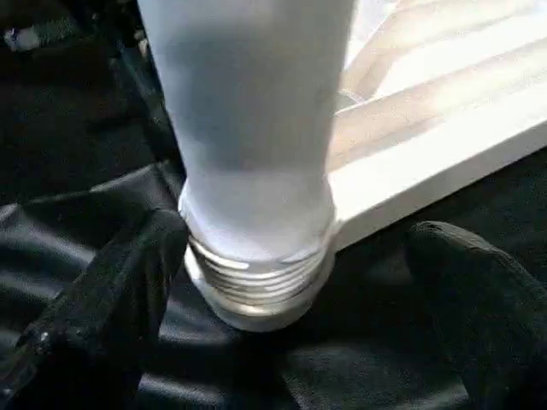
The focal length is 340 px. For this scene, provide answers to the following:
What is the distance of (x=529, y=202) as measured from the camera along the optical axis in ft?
0.701

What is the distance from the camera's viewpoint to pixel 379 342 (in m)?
0.167

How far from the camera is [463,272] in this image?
0.242ft

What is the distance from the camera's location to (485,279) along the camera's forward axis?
0.069 meters

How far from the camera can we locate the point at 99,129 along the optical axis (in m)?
0.256

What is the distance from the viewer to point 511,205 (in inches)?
8.35

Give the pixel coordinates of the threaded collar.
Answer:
(255, 290)

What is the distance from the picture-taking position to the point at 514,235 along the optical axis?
0.659 feet
